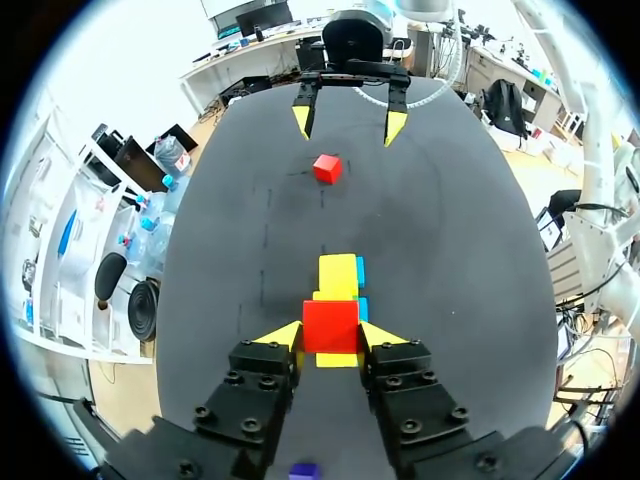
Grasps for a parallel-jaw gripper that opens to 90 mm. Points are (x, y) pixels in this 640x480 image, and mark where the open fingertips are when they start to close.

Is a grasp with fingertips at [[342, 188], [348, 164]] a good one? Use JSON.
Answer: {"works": false, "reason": "slips"}

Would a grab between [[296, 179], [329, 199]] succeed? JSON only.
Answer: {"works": false, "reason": "misses"}

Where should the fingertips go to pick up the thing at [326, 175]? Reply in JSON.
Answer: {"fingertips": [[310, 163], [353, 175]]}

